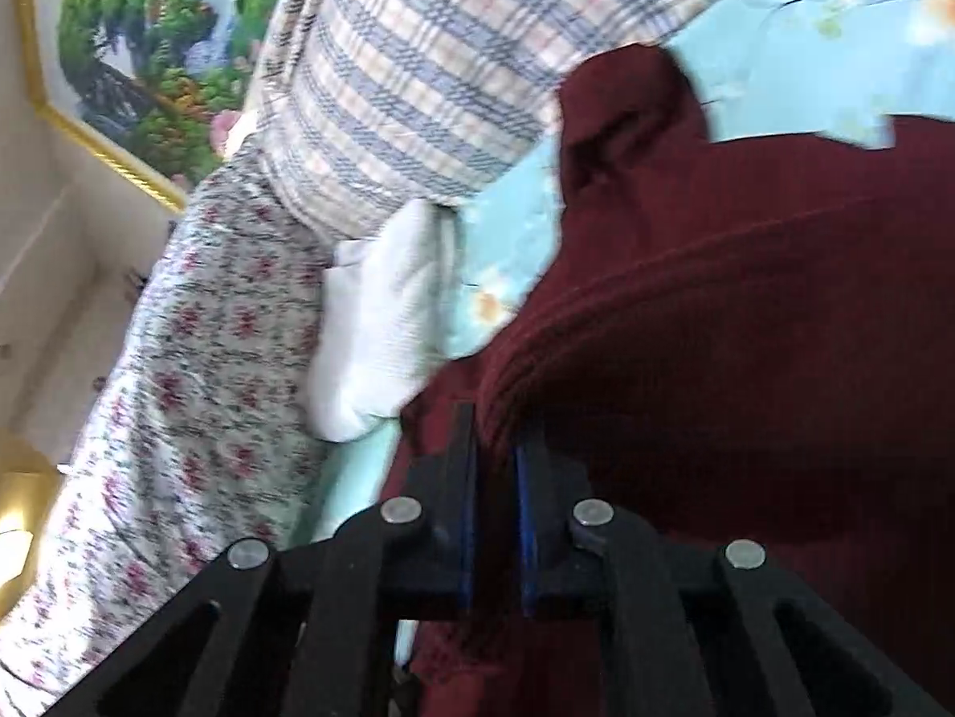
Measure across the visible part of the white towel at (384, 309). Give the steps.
Real size ≈ 34.3 cm
Opposite edges: (365, 432), (401, 208)
Size in pixels = √((401 − 365)² + (432 − 208)²) = 227 px
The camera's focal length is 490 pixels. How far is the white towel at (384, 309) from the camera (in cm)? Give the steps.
Distance = focal length × real size ÷ size in pixels = 490 × 34.3 ÷ 227 = 74.0 cm
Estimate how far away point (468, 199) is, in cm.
73.2
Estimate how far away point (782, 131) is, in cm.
32.2
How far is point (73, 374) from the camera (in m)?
2.07
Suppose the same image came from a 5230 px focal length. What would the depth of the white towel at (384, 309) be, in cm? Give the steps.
Distance = focal length × real size ÷ size in pixels = 5230 × 34.3 ÷ 227 = 790.3 cm
